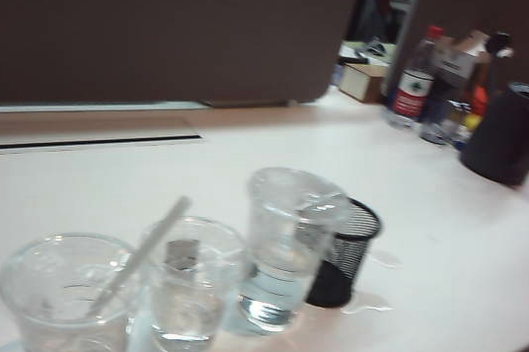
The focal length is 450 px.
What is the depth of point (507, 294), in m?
0.593
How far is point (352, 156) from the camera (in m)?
0.914
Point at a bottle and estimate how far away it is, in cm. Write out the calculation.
Location: (418, 72)
Edges: (404, 72), (432, 82)
Apparent span = sqrt((432 - 404)**2 + (82 - 72)**2) = 30 px
True span ~ 6.8 cm
Distance = focal length * true span / apparent span = 450 * 6.8 / 30 = 102.0 cm
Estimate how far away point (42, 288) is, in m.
0.291
